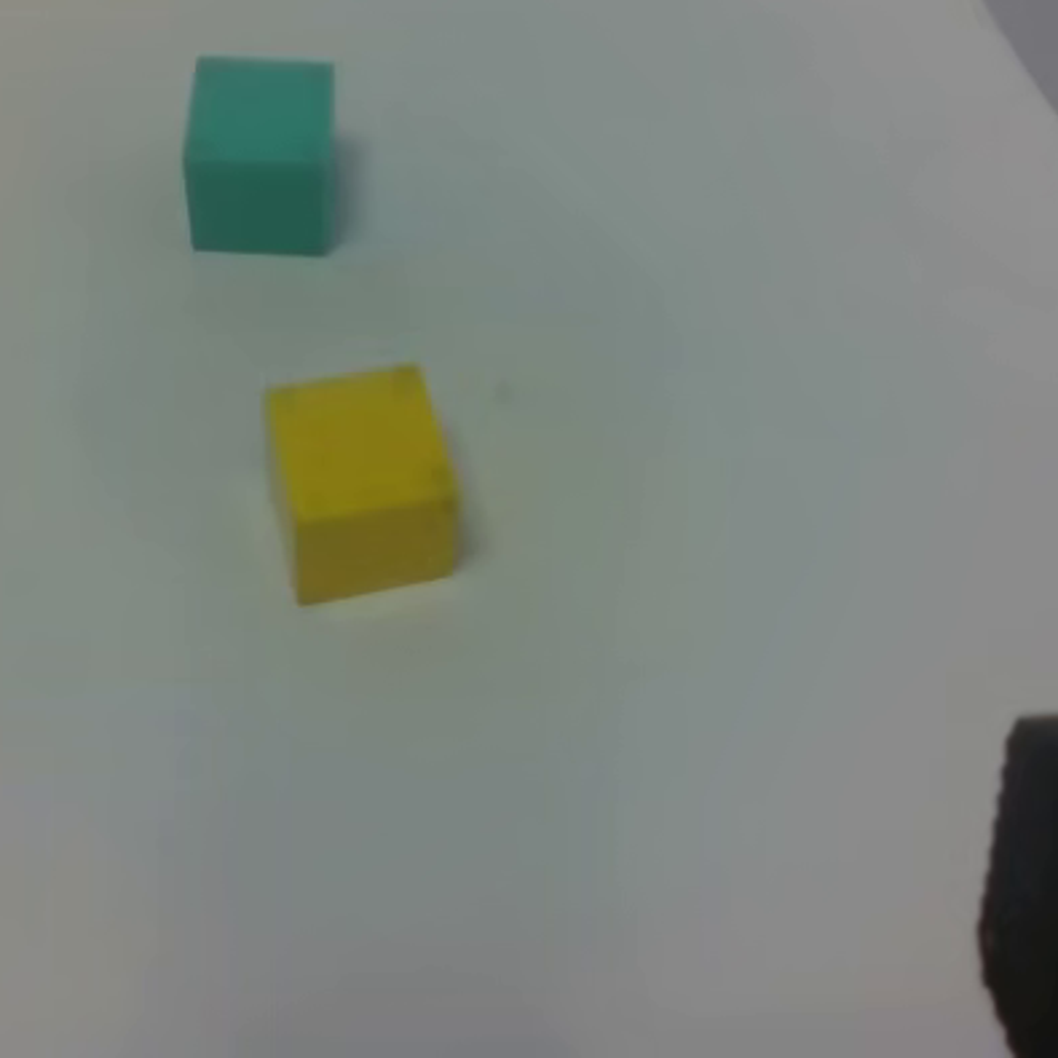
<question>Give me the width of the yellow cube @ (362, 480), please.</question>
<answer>about 4.4 centimeters</answer>
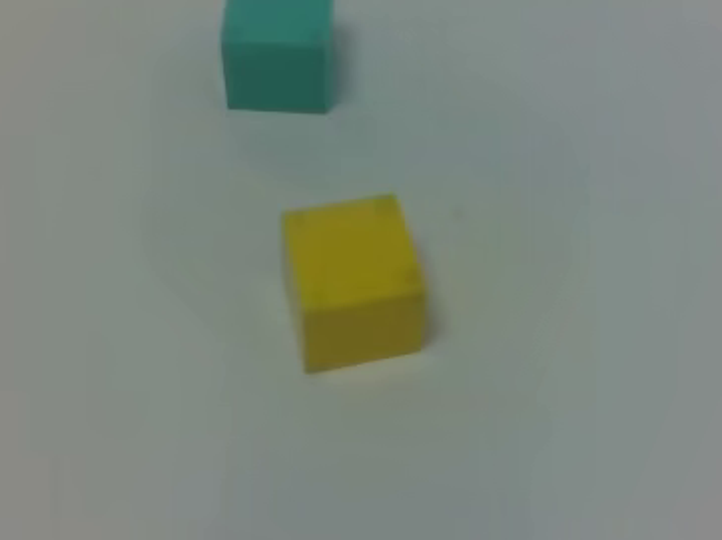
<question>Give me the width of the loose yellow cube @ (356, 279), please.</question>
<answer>about 4.4 centimeters</answer>
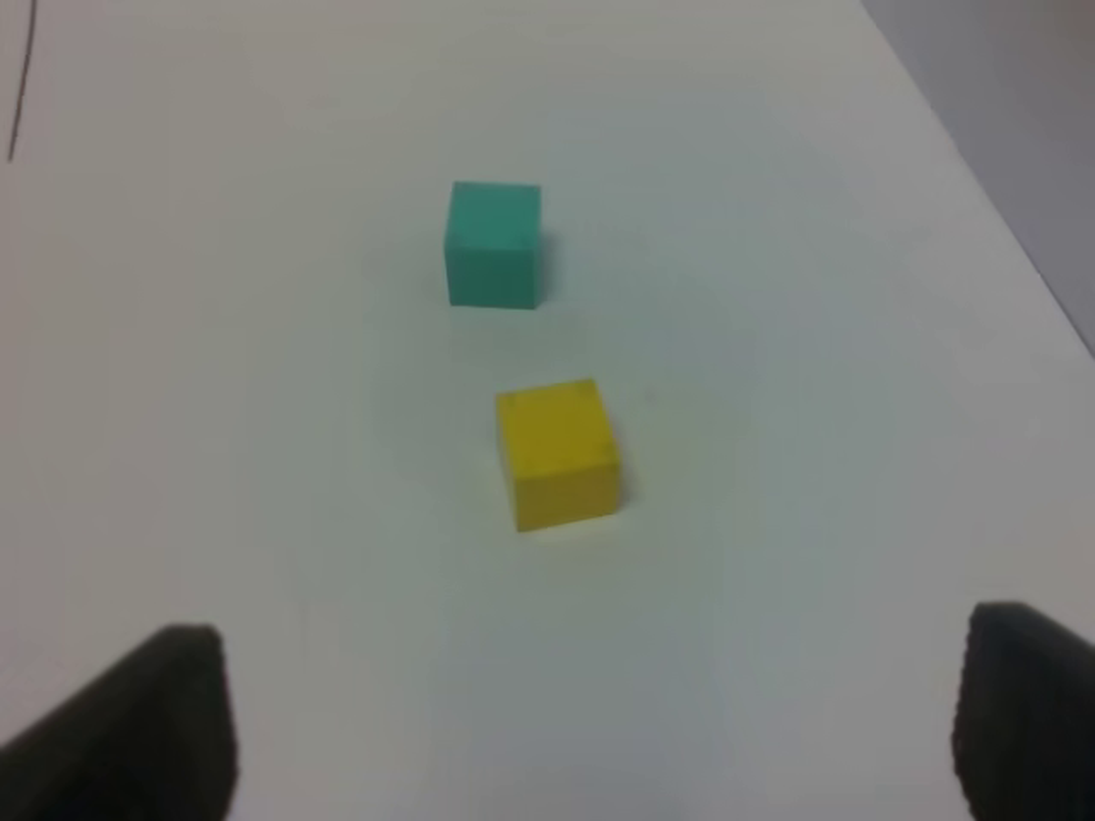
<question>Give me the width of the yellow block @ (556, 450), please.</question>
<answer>about 4.4 centimeters</answer>
